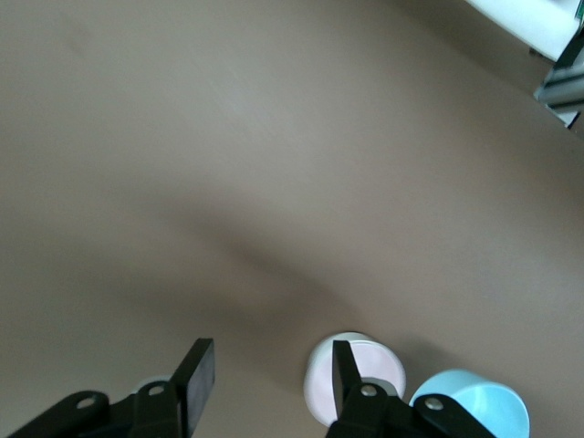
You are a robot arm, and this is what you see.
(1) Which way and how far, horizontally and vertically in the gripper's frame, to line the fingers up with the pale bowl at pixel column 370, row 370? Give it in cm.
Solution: 11.2 centimeters right, then 16.4 centimeters down
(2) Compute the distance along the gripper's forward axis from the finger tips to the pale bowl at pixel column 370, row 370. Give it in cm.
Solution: about 30.0 centimeters
